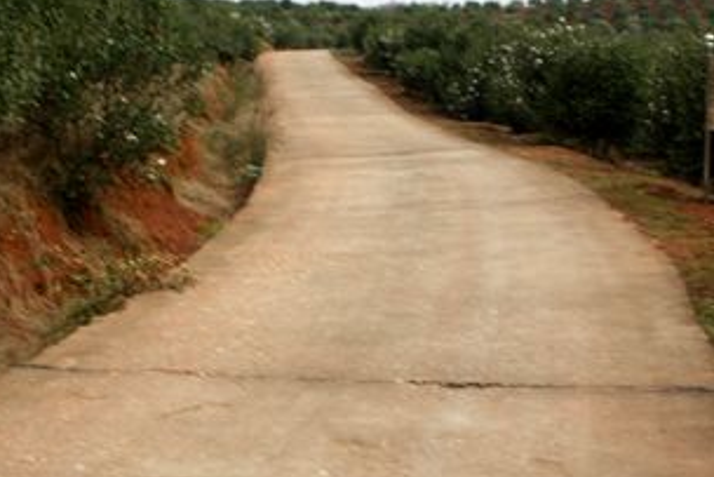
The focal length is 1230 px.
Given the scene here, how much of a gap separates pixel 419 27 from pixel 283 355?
3303 cm

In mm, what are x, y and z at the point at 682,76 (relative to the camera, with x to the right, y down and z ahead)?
(4274, -2129, 16044)

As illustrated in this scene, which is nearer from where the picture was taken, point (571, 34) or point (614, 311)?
point (614, 311)

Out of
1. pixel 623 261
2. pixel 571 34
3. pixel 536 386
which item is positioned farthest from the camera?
pixel 571 34

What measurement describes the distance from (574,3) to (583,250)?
53.7 m

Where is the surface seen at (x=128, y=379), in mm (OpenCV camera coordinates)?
(-1292, 794, 7001)

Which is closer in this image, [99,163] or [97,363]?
[97,363]

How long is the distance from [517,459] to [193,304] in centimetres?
376

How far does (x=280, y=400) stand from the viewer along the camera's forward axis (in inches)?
261

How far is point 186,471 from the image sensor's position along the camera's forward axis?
18.2ft

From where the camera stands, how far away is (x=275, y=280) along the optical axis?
961 cm

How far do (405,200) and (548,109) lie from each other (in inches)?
351

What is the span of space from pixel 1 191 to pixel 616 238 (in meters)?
5.39

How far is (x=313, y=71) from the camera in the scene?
43632mm

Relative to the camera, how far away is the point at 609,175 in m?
16.3

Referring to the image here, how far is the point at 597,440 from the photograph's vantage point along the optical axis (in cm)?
591

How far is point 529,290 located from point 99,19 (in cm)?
437

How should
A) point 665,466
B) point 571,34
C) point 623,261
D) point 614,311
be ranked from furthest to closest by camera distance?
point 571,34
point 623,261
point 614,311
point 665,466

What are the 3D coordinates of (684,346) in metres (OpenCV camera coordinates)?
(2.00, 0.66, 7.51)

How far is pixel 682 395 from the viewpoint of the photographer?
6.55 meters

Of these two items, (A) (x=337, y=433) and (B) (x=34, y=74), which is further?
(B) (x=34, y=74)

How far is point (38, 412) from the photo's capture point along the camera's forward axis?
21.0 ft

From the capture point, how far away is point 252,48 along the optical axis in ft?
154
